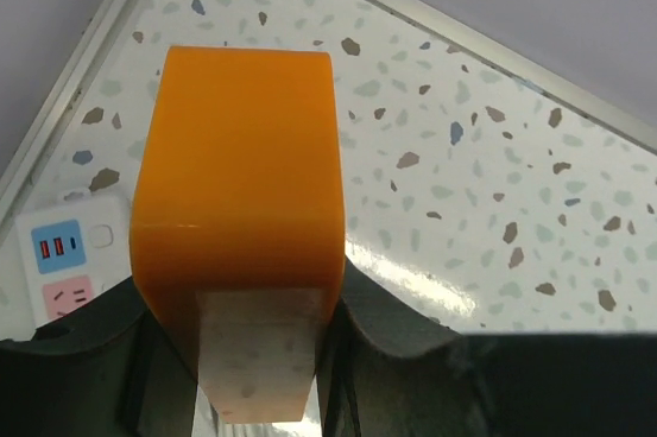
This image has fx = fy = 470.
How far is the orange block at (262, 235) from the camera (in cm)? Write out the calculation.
Real size ≈ 3.2 cm
Opposite edges: (131, 235), (343, 235)
Size in pixels = 343 - 131 = 212 px
Distance from the camera = focal length * real size / size in pixels = 470 * 3.2 / 212 = 7.1 cm
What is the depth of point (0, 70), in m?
0.325
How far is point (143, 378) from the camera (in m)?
0.070
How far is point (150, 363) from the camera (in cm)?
7.4
